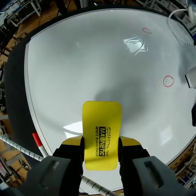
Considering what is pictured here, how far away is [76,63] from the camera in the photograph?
0.562 feet

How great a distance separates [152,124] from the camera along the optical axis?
0.159 m

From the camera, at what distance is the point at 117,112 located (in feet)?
0.310

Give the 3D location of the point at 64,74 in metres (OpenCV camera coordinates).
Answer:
(-0.072, -0.051, 0.170)

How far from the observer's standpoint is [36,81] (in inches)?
6.76

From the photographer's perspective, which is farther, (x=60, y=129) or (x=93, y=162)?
(x=60, y=129)

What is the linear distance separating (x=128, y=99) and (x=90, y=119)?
0.329 ft

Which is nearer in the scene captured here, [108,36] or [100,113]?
[100,113]

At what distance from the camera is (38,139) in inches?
6.35

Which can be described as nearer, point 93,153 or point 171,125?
point 93,153

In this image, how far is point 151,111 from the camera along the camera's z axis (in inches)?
6.32

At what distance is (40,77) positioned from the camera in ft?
0.565

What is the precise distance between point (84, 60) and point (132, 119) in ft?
0.526

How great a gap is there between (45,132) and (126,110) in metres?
0.188

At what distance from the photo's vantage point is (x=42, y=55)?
176 millimetres

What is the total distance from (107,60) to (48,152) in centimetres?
26.3

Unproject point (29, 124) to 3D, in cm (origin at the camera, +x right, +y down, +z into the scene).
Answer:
(-18.4, 6.9, 16.6)
